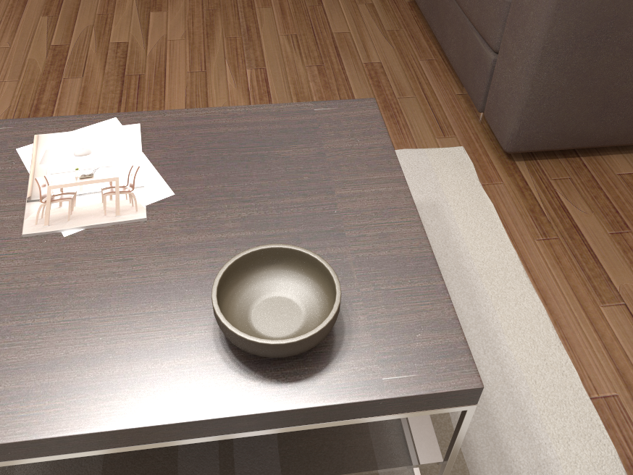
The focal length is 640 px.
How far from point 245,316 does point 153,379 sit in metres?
0.18

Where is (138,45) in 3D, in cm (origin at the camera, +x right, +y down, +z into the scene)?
(-80, -87, 289)

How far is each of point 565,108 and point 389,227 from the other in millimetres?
1198

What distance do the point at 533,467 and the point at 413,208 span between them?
0.71 meters

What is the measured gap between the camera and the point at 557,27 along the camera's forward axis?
1.96 m

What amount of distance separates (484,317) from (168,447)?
99 cm

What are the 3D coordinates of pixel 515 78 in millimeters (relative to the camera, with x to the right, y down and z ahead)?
(671, -537, 2161)

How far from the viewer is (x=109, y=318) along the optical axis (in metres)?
1.13

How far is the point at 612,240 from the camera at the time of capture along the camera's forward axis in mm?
2110

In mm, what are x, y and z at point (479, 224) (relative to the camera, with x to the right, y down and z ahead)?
(538, -45, 2128)

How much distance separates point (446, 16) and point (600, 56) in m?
0.86

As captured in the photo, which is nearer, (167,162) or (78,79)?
(167,162)

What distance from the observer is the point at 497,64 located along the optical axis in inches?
90.1

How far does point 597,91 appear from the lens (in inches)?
85.0

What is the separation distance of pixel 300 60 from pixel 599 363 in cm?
177

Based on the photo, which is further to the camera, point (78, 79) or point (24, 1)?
point (24, 1)

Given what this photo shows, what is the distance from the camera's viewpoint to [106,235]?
1.28 metres

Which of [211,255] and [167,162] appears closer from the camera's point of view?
[211,255]

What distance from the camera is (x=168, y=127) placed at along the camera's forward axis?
154 centimetres

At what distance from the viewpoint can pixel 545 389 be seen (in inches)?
66.8

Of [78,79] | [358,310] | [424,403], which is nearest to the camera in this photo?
[424,403]

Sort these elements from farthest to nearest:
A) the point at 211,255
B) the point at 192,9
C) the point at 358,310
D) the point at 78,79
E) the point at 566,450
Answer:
1. the point at 192,9
2. the point at 78,79
3. the point at 566,450
4. the point at 211,255
5. the point at 358,310

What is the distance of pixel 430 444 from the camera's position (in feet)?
4.26
